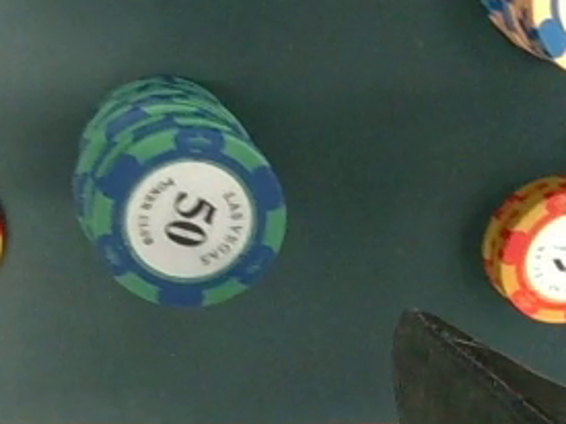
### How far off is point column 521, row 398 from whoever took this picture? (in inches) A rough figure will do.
4 in

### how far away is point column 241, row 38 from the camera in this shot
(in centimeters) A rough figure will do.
20 cm

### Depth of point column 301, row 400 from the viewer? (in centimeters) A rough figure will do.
24 cm

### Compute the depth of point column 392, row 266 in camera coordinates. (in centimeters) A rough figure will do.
23 cm

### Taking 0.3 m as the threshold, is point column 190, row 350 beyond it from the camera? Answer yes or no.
no

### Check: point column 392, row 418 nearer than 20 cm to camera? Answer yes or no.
no

